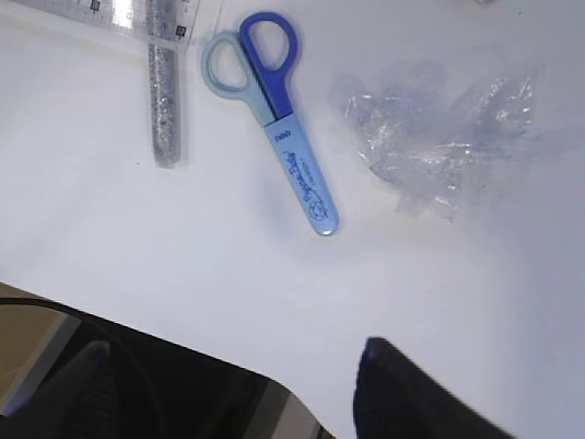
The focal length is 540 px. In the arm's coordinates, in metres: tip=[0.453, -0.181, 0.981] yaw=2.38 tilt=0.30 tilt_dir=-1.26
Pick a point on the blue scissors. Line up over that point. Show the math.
Blue scissors: at (282, 108)
Going straight down, the gripper lands at: (314, 197)
Gap right in the image ≈ -0.019 m
Gap up in the image ≈ 0.046 m
Image right, in the arm's axes = (cos(yaw), sin(yaw)) = (cos(2.38), sin(2.38)) = (-0.724, 0.690)
Image up, in the arm's axes = (-sin(yaw), cos(yaw)) = (-0.690, -0.724)
Move = gap right × image right + gap up × image up = -0.019 × (-0.724, 0.690) + 0.046 × (-0.690, -0.724) = (-0.018, -0.046) m
New position = tip + move = (0.453, -0.181) + (-0.018, -0.046) = (0.435, -0.227) m
Distance to move = √((-0.018)² + (-0.046)²) = 0.049 m
Lined up before moving (within 0.02 m)? 0.049 ≥ 0.02, so no
